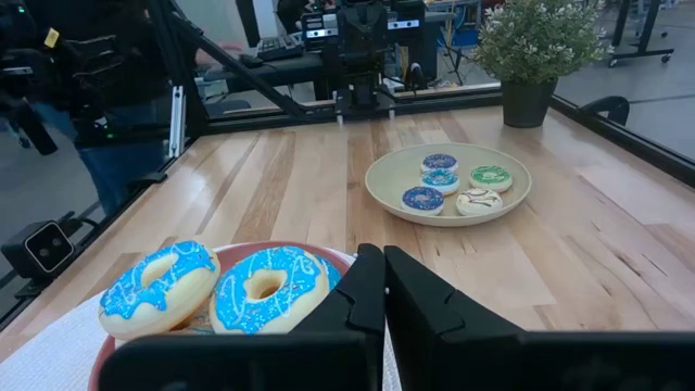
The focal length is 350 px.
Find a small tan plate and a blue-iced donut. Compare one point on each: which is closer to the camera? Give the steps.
Small tan plate: at (392, 177), depth ~ 48.3 cm
Blue-iced donut: at (163, 288), depth ~ 22.8 cm
Comparison: 22.8 < 48.3
Closer: blue-iced donut
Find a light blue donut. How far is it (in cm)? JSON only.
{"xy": [126, 294], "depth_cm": 23.0}
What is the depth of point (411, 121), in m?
0.700
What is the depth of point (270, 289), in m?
0.251
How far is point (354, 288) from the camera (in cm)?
7.6
